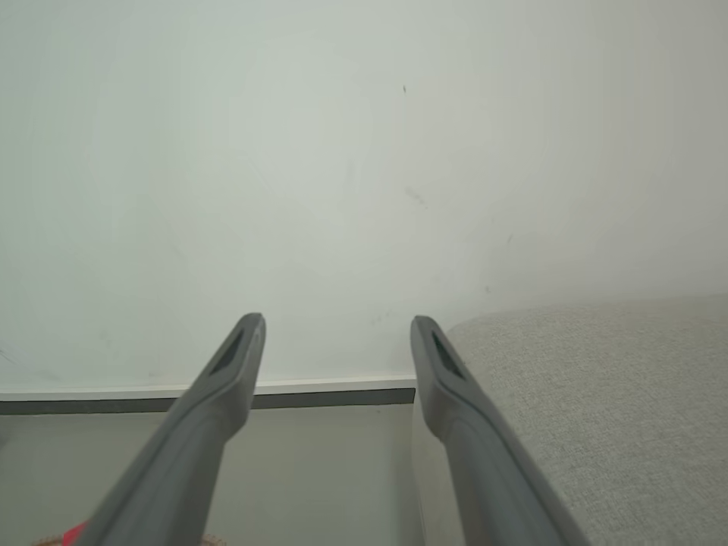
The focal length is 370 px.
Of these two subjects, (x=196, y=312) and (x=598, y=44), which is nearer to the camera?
(x=598, y=44)

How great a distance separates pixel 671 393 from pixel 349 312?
0.503 metres

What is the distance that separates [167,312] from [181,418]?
72.7cm

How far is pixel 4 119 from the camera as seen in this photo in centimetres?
56.8

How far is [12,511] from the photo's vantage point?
56.4cm

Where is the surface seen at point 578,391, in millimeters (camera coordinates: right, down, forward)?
(175, 97, 303)

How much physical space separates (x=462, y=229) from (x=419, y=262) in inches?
3.62

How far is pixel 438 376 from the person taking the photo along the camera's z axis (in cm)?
8.5

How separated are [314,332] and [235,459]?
0.942ft

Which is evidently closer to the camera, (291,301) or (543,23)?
(543,23)

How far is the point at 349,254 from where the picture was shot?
66.4 cm

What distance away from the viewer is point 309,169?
2.000 feet

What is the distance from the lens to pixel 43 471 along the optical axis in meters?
0.646

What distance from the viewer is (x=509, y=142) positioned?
23.57 inches

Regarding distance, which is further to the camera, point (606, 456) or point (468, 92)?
point (468, 92)

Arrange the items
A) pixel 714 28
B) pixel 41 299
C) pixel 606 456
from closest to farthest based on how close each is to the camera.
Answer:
pixel 606 456 < pixel 714 28 < pixel 41 299

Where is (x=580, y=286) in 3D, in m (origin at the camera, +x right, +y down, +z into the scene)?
(0.395, 0.025, 0.695)

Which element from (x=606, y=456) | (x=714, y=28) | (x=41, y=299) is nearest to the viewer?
(x=606, y=456)

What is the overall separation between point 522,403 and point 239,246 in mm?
522

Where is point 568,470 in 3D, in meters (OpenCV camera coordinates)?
(0.139, 0.135, 0.246)

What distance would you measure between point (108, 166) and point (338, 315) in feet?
1.544

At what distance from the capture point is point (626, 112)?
581mm

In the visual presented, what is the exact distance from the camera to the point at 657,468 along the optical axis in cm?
22.8
